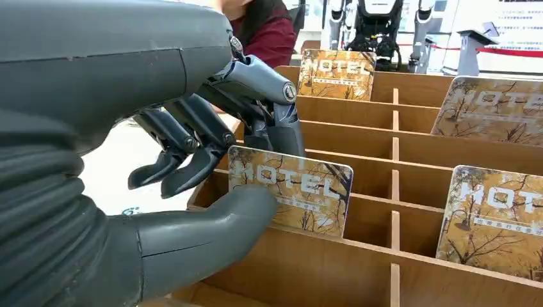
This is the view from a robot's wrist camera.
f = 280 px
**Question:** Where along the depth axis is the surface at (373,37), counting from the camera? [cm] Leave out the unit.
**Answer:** 228.5

